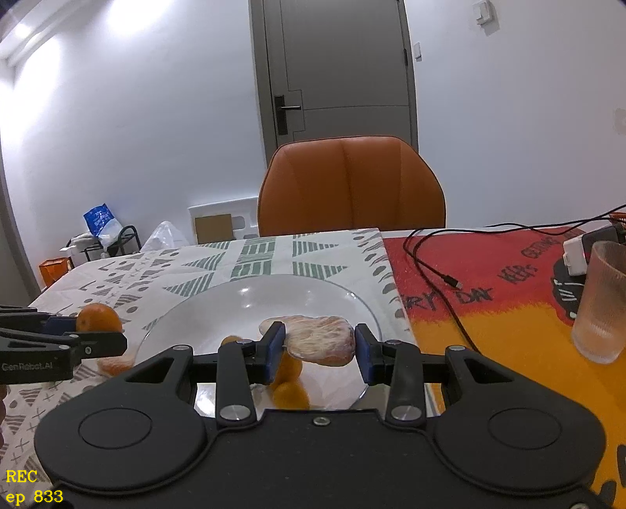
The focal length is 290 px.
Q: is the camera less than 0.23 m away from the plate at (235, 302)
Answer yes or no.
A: No
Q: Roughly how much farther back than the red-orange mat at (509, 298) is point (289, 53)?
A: Approximately 1.036 m
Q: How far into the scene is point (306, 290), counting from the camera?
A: Approximately 0.289 m
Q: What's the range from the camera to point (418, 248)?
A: Approximately 0.436 m
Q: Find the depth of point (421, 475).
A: Approximately 0.038 m
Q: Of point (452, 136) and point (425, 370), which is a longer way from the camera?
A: Point (452, 136)
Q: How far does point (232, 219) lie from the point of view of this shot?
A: Approximately 1.693 m
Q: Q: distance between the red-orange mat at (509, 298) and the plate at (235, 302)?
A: Approximately 0.313 m
